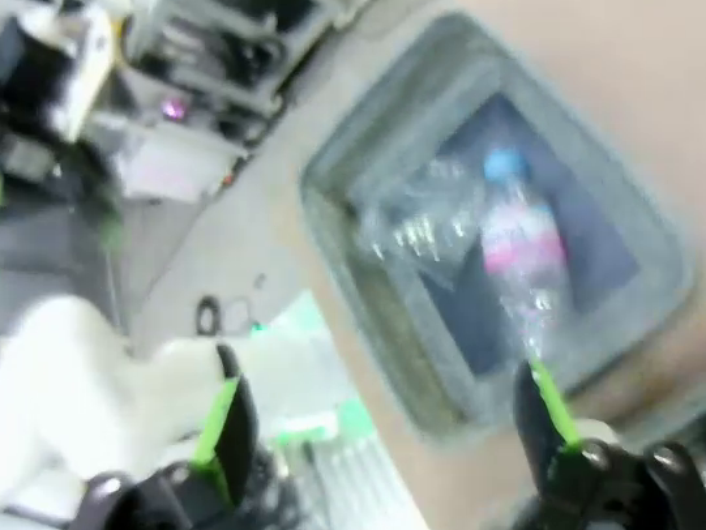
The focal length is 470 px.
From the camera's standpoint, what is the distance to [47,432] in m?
0.382

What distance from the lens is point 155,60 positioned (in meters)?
1.716

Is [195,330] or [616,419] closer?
[616,419]

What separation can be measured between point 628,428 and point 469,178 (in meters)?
0.244

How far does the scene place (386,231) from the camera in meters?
0.454

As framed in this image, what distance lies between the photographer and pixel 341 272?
39.5 cm

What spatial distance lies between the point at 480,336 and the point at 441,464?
0.122m

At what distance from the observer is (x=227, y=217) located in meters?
2.283

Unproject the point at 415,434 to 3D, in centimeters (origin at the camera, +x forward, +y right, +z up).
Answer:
(31.3, 4.2, -11.6)

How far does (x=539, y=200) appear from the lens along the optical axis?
345 mm

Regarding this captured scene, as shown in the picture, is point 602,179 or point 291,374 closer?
point 602,179

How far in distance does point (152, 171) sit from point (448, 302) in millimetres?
2267

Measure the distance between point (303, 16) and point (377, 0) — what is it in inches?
12.48

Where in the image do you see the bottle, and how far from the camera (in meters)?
[518, 248], 0.310 meters

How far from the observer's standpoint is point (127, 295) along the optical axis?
3166 mm

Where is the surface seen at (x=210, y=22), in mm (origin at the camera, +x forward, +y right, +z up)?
(1634, -560, 935)

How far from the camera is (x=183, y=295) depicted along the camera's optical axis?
8.289ft

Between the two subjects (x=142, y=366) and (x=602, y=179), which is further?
(x=142, y=366)
